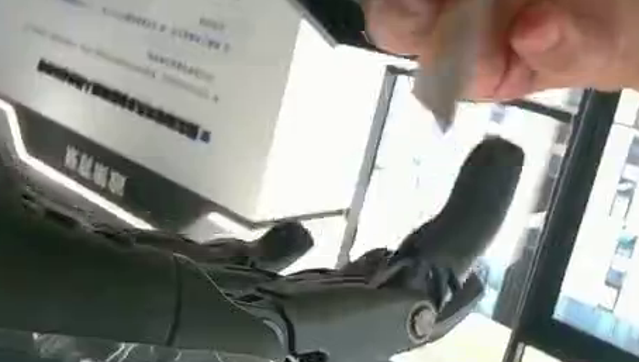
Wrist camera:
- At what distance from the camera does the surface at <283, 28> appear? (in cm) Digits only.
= 288
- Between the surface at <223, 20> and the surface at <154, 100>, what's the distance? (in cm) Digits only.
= 64
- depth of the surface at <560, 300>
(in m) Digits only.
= 3.20
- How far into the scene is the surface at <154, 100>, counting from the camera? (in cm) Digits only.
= 337
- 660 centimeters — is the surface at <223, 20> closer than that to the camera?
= Yes
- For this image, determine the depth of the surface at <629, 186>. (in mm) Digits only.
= 3038
